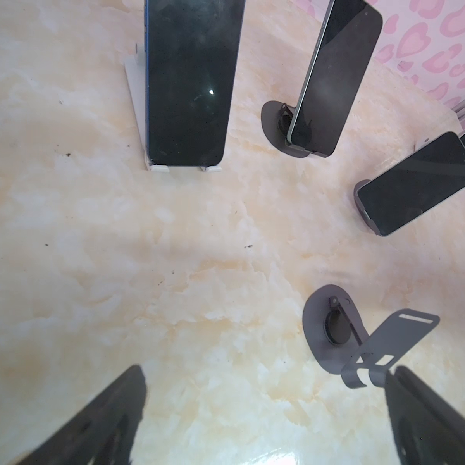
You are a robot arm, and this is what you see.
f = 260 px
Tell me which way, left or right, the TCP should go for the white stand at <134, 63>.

Left

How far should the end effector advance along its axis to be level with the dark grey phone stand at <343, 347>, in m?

~0.14m

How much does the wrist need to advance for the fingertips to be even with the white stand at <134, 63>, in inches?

~10in

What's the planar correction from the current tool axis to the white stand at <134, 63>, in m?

Left 0.13m / up 0.11m

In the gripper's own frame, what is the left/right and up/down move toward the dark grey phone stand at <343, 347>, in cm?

Right 9cm / down 14cm

